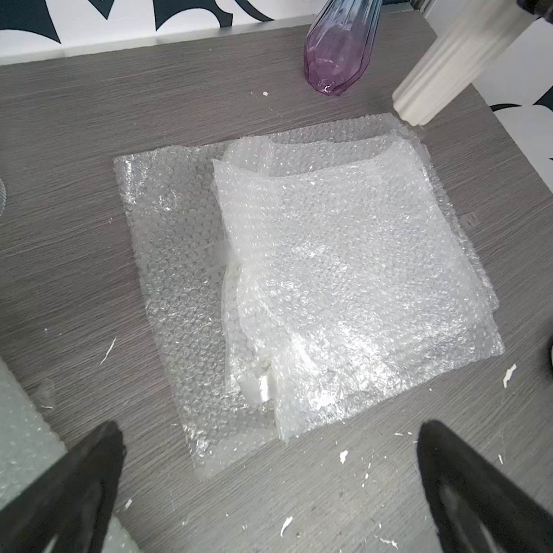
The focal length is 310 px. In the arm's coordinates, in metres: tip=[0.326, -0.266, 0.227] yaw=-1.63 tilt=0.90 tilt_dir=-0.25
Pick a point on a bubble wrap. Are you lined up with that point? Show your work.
Bubble wrap: at (317, 287)
Where the gripper would land if lowered straight down: (212, 419)
Gap right in the picture ≈ 0.103 m
Gap up in the picture ≈ 0.119 m
Picture right, in the arm's axes = (cos(yaw), sin(yaw)) = (cos(-1.63), sin(-1.63)) = (-0.059, -0.998)
Picture up, in the arm's axes = (-sin(yaw), cos(yaw)) = (0.998, -0.059)
Move = gap right × picture right + gap up × picture up = 0.103 × (-0.059, -0.998) + 0.119 × (0.998, -0.059) = (0.113, -0.110) m
Goal = tip + move = (0.326, -0.266) + (0.113, -0.110) = (0.439, -0.376) m
Length of the move = √(0.113² + (-0.110)²) = 0.158 m
Lined up (within 0.02 m)? 0.158 ≥ 0.02, so no
